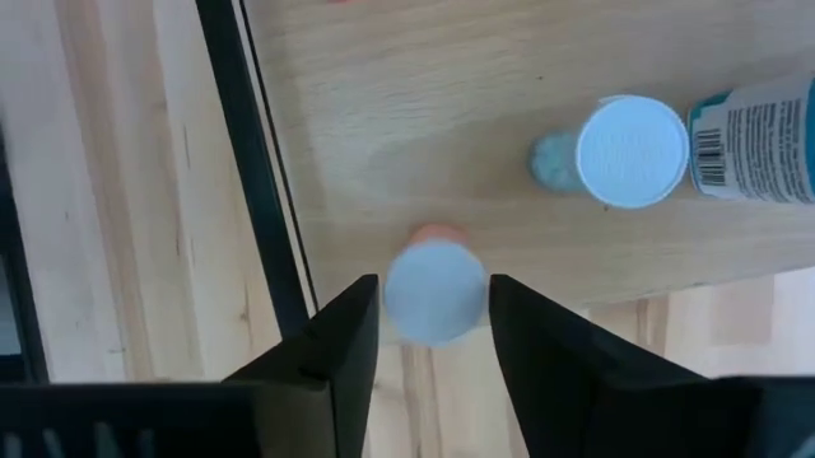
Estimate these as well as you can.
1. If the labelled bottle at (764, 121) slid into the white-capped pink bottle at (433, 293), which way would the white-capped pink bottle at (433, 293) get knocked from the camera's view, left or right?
left
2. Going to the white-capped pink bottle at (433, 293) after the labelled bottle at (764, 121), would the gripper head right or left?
left
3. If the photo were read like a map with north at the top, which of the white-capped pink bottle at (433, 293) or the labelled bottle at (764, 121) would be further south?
the white-capped pink bottle
